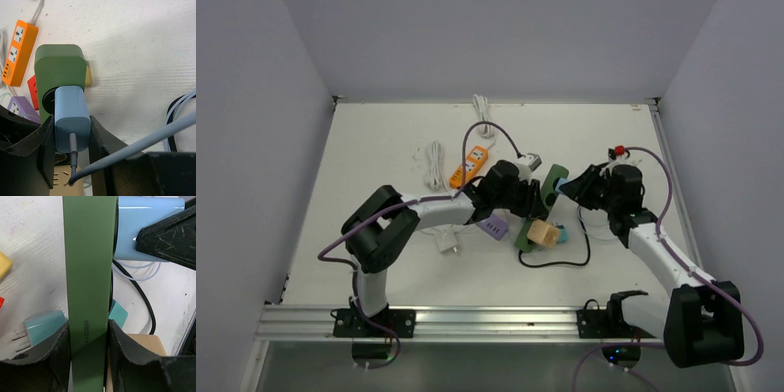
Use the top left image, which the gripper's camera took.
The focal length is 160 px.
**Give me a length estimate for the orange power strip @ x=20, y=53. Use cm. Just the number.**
15.3

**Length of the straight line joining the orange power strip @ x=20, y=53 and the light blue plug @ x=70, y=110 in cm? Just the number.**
30.1

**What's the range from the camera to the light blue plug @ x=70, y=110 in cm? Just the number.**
12.2

